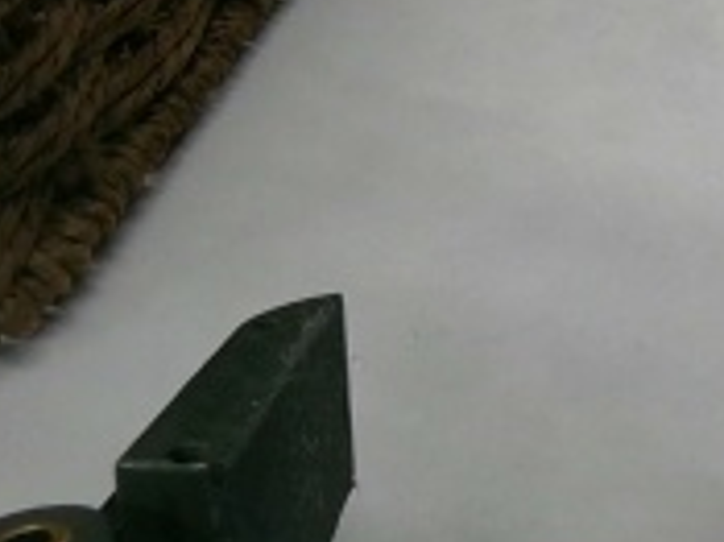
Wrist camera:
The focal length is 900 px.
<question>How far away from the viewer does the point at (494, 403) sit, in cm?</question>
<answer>Maybe 12.7 centimeters.</answer>
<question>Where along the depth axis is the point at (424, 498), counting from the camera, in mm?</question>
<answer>120 millimeters, roughly.</answer>
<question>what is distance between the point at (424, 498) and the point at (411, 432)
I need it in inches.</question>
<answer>Looks like 0.4 inches.</answer>
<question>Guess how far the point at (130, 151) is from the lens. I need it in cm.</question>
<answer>15.2 centimeters or so.</answer>
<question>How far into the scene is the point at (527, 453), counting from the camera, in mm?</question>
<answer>The point at (527, 453) sits about 122 millimeters away.</answer>
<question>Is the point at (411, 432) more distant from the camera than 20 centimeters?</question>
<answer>No</answer>
